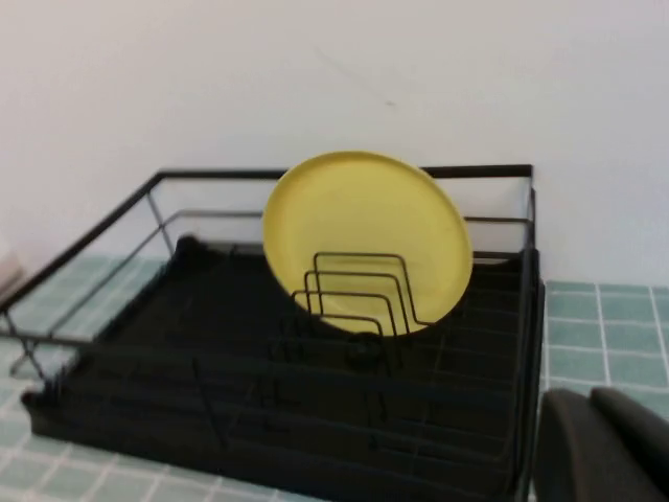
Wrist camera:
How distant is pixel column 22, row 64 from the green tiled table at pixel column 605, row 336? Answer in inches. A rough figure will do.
25
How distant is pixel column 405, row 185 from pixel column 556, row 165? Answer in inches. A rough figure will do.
6
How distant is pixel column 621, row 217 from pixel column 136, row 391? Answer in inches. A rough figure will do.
18
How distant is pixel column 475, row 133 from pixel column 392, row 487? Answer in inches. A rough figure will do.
13
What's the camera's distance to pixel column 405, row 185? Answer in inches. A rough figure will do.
21
